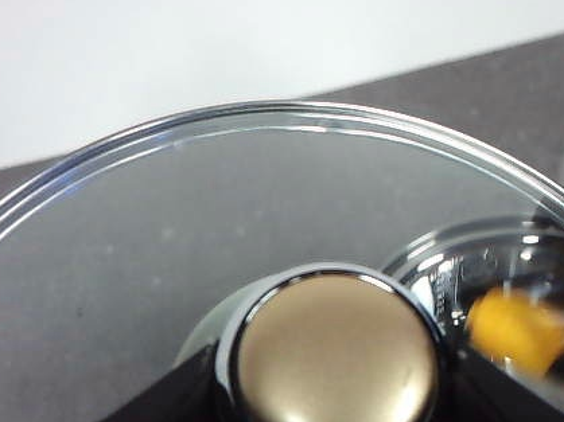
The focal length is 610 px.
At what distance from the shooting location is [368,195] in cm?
61.0

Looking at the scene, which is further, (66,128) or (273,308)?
(66,128)

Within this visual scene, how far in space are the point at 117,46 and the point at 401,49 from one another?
354mm

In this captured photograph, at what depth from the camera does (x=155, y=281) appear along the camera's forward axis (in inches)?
24.21

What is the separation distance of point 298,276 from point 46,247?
621 mm

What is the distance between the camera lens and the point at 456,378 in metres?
0.108

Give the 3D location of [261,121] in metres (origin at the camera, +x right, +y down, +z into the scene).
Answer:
(-0.006, -0.029, 0.200)

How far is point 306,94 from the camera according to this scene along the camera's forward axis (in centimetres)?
82.2

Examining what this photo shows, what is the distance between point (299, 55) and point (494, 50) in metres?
0.278

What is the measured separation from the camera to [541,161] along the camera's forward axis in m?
0.674

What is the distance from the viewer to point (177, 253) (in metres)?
0.635

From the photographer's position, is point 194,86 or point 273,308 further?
point 194,86

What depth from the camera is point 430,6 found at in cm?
77.5

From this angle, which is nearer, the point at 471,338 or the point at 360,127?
the point at 360,127

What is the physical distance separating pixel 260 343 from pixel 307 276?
0.015 metres

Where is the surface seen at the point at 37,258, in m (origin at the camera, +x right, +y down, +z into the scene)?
(-0.256, 0.051, 0.668)

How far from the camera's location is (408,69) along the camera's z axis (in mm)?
826
